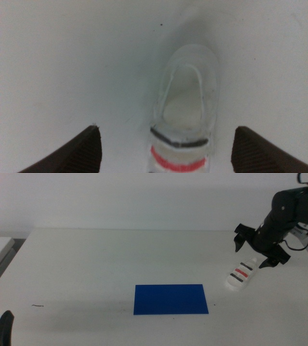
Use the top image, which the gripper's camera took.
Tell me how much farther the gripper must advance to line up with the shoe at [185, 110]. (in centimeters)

Approximately 6.2 cm

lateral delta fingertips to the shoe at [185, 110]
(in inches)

Right by 0.8 in

